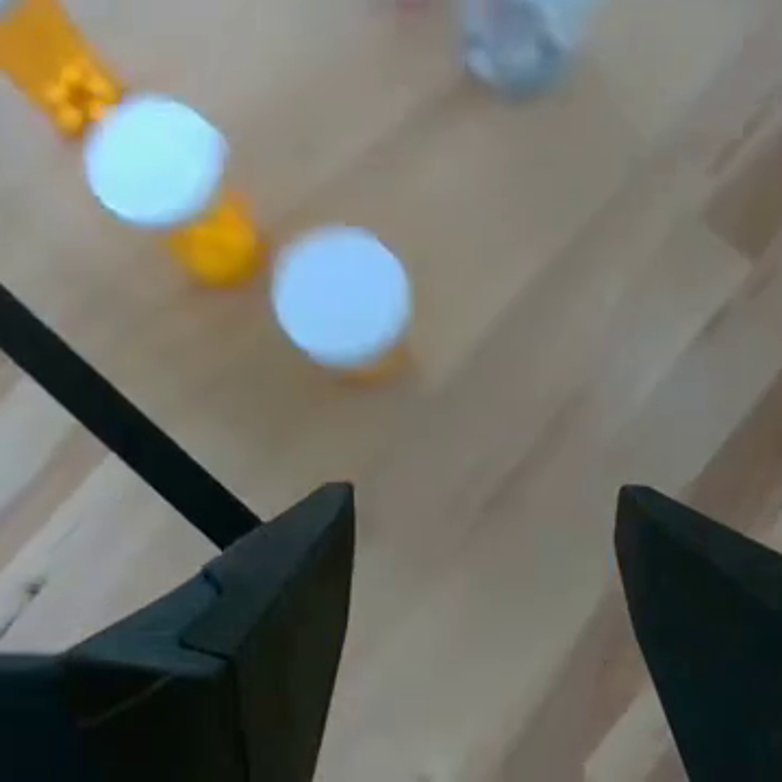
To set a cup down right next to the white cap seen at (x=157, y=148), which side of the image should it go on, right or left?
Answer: left
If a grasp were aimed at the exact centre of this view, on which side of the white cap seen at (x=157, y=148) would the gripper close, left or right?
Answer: right
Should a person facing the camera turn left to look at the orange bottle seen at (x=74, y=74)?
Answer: no
